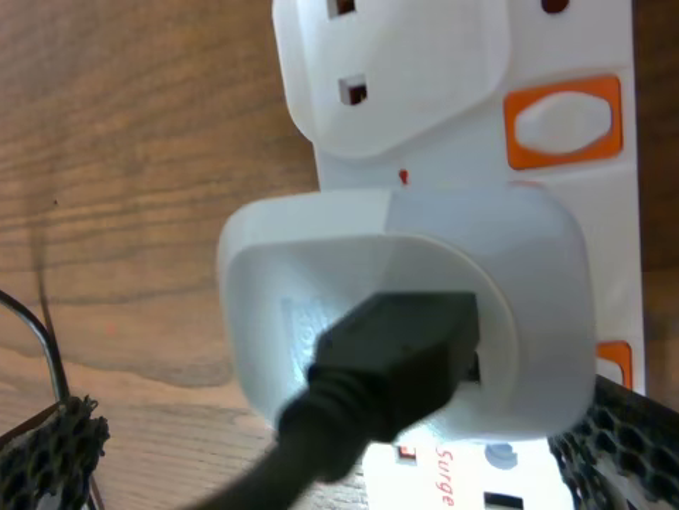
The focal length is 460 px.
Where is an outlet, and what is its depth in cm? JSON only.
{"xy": [392, 63], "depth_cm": 9.5}
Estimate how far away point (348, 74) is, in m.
0.099
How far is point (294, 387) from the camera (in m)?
0.088
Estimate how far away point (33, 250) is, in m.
0.202
